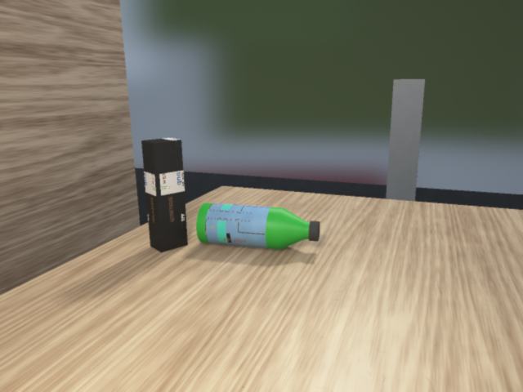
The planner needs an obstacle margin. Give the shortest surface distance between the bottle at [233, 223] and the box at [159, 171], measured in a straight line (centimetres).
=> 2.0cm.
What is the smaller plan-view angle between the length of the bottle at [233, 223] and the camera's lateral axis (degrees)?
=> 15°.
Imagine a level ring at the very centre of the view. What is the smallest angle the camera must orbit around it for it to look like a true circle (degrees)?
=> 75°.
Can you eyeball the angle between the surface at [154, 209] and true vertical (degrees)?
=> 0°.
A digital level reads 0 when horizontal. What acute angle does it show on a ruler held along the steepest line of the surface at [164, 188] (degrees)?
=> 90°.
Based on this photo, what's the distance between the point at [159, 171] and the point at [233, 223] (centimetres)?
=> 13.1cm.
